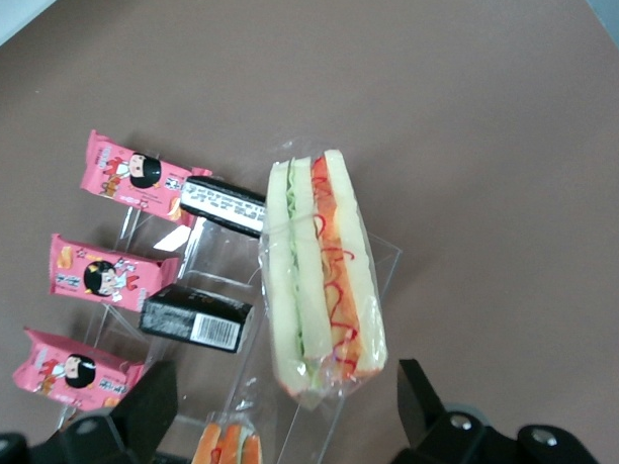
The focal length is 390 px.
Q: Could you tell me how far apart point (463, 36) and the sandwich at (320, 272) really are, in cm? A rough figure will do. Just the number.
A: 34
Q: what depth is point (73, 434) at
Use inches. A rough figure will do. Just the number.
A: 4
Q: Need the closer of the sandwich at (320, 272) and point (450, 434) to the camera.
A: point (450, 434)
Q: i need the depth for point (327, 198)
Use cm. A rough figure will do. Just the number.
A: 23
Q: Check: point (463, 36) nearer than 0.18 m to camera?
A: no
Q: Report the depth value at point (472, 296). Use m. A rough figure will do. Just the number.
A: 0.42
